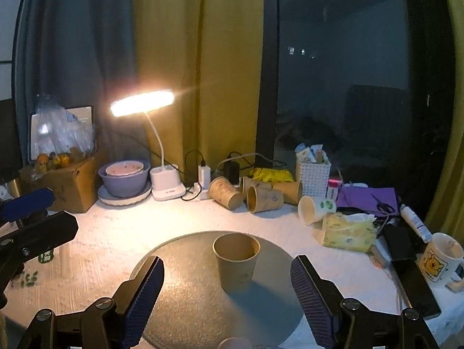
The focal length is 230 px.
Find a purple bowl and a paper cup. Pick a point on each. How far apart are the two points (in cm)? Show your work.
Purple bowl: at (119, 186), depth ≈ 58.5 cm
Paper cup: at (235, 250), depth ≈ 36.5 cm
Difference in the image plane ≈ 33.9 cm
Depth difference = 58.5 − 36.5 = 22.0 cm
Total distance = √(difference in the image plane² + depth difference²) = √(33.9² + 22.0²) = 40.4 cm
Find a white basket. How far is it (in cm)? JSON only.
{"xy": [314, 176], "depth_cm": 62.8}
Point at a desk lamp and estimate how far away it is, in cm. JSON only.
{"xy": [166, 184], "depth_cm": 67.6}
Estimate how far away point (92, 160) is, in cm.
57.4
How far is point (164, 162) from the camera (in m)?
0.683
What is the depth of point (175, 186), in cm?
69.3
